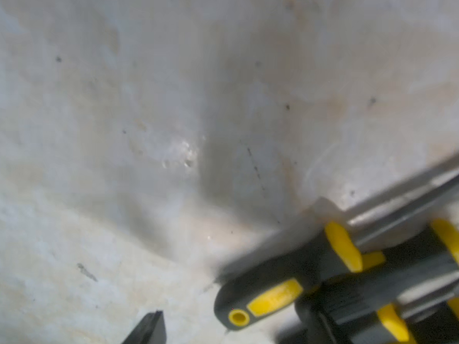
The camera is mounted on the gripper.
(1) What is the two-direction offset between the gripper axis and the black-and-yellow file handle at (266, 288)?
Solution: Right by 0.009m, up by 0.006m
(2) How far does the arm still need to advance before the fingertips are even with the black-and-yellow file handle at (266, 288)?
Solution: 0.010m
